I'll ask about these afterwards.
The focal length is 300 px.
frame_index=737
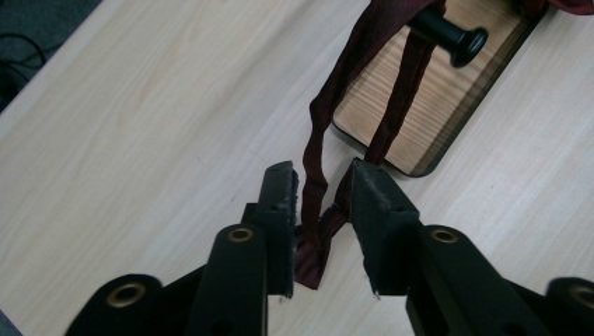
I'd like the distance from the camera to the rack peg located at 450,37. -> The depth of the rack peg located at 450,37 is 9.2 cm.
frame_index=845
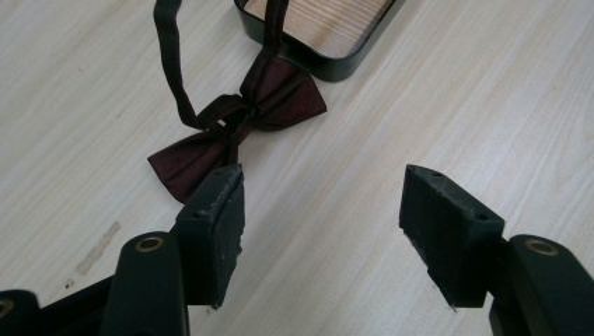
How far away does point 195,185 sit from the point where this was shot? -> Point 195,185 sits 20.2 cm from the camera.
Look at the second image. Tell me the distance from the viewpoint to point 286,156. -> By my estimate, point 286,156 is 20.9 cm from the camera.
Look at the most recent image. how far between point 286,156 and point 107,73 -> The distance from point 286,156 to point 107,73 is 15.3 cm.
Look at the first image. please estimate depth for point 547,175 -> From the lens, point 547,175 is about 26.0 cm away.
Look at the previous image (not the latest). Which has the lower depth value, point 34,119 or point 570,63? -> In the comparison between point 34,119 and point 570,63, the closer to the camera is point 570,63.
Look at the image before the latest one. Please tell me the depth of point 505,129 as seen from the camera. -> Point 505,129 lies at roughly 27.0 cm from the camera.
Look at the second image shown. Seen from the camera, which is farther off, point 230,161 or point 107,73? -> Looking at point 230,161 and point 107,73, the one further back is point 107,73.
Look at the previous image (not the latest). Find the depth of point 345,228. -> Point 345,228 is at a depth of 27.0 cm.
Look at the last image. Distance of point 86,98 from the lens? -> From where the picture was taken, point 86,98 is about 22.5 cm away.
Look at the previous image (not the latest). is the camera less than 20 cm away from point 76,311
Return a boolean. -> false
